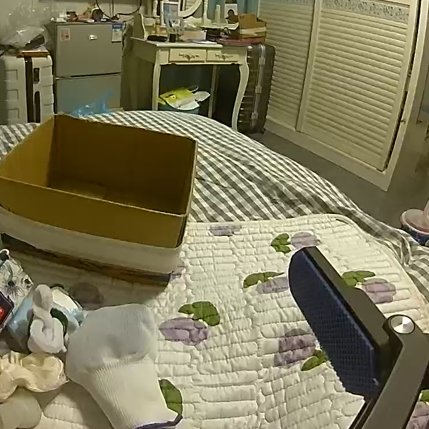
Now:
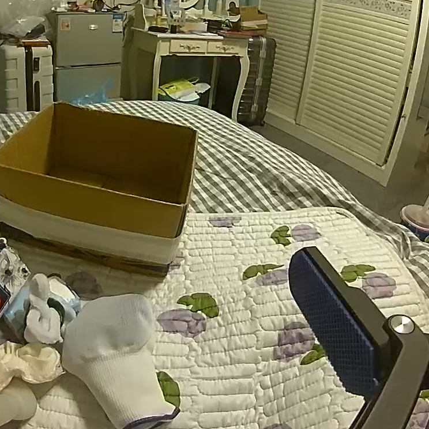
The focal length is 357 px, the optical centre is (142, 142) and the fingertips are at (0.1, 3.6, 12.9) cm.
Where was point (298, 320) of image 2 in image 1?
[299, 326]
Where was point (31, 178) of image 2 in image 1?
[32, 190]
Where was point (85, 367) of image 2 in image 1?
[88, 376]
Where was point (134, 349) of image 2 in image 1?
[136, 357]
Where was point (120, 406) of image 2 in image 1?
[123, 413]
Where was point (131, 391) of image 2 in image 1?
[134, 398]
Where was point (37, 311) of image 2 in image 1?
[40, 321]
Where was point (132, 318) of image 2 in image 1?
[134, 327]
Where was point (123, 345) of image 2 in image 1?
[126, 354]
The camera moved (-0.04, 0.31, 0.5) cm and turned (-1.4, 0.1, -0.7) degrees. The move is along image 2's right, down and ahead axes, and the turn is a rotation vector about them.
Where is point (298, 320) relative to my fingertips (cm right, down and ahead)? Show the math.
Match in image 1: (299, 326)
Lens distortion: too large to triangulate
Estimated depth: about 29.0 cm
Right of the camera: about 15.2 cm
Down from the camera: about 17.2 cm
Offset = (right, down, depth) - fingertips = (15.2, 17.2, 29.0) - (0.1, 3.6, 12.9) = (15.1, 13.6, 16.1) cm
Between the fingers? no
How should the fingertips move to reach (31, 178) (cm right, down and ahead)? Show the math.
Match in image 1: (32, 190)
Lens distortion: small
With the camera's turn undone = (32, 190) rotated by (1.4, -0.1, 0.7) degrees = (31, 180)
Shift in y = 180 - 178 = 2 px, too small to triangulate
Estimated depth: about 35.2 cm
Right of the camera: about -11.3 cm
Down from the camera: about 3.7 cm
Offset = (right, down, depth) - fingertips = (-11.3, 3.7, 35.2) - (0.1, 3.6, 12.9) = (-11.4, 0.1, 22.3) cm
Between the fingers? no
